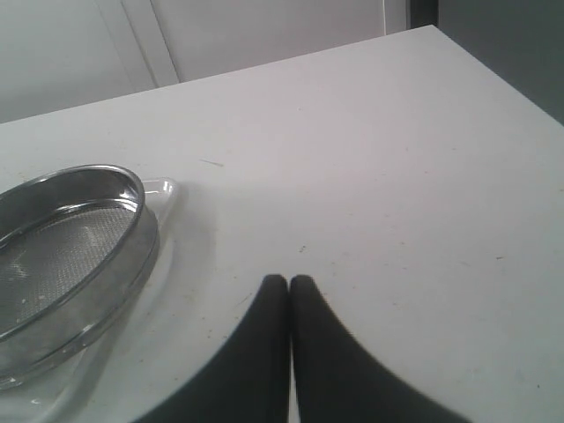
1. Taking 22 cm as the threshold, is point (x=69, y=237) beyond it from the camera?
yes
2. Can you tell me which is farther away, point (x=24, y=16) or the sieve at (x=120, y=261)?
point (x=24, y=16)
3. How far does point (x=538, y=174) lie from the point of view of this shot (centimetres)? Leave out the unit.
37
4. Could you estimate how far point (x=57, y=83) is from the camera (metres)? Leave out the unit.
1.00
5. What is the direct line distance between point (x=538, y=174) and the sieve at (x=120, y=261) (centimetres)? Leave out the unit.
34
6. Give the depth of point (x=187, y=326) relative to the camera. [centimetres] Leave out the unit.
32
